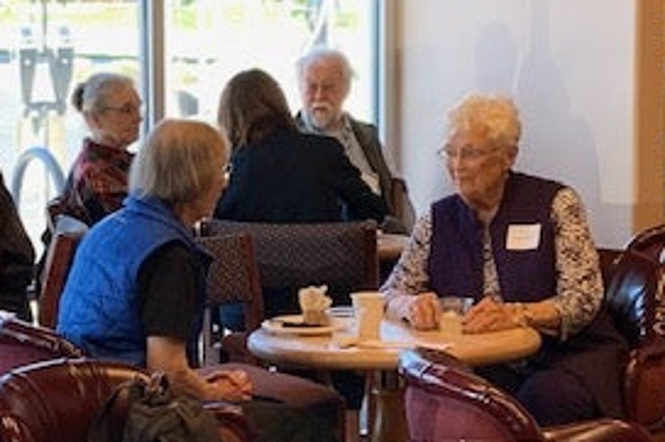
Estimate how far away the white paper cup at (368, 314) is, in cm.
526.2
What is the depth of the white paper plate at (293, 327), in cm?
543.9
